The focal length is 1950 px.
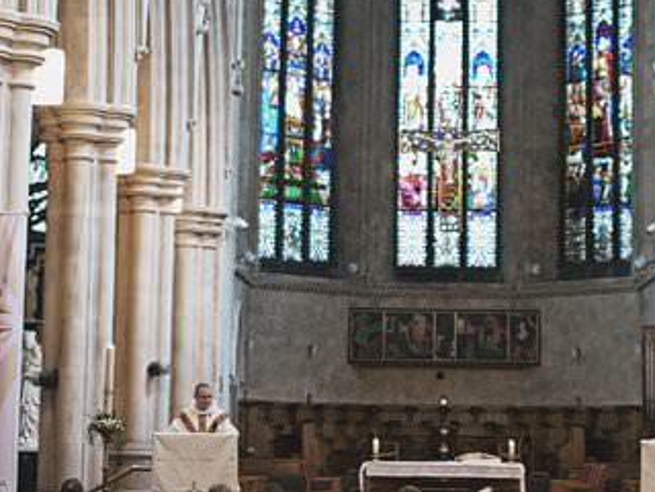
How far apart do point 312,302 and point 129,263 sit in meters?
11.7

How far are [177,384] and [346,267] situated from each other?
1002cm

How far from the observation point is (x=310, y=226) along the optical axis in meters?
36.3

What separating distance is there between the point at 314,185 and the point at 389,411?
4481mm

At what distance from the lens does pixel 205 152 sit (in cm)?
2863

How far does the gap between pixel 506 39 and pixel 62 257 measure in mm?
18695

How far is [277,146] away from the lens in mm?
35794

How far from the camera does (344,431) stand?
1378 inches

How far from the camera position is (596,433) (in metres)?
34.4

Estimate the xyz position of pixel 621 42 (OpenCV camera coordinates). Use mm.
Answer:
(5377, -3730, 35437)

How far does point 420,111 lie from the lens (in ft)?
122

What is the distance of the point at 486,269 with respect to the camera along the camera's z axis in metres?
36.7

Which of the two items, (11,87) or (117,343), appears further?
(117,343)

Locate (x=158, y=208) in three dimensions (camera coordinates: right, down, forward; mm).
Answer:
(-2098, -475, 24534)

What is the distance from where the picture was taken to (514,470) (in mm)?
18863

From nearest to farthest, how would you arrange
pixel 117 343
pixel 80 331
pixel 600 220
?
1. pixel 80 331
2. pixel 117 343
3. pixel 600 220

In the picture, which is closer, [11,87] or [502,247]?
[11,87]

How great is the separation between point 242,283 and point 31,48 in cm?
1797

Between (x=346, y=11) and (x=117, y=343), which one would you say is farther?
(x=346, y=11)

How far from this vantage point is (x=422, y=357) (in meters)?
35.4

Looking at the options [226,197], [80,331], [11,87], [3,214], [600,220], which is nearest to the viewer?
[3,214]

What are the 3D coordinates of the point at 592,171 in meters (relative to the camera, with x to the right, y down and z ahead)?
(4.89, -1.37, 35.81)

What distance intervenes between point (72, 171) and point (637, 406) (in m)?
16.3
